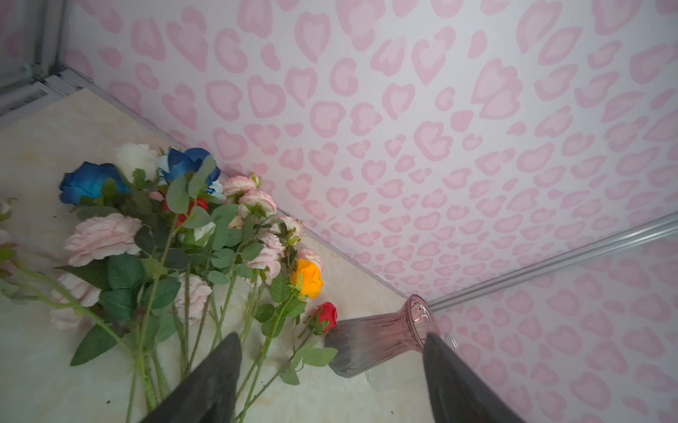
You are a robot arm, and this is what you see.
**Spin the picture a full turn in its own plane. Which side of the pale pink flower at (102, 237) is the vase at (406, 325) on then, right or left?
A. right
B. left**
A

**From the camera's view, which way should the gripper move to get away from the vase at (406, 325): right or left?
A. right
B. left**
B

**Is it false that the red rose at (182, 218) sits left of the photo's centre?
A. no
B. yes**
A

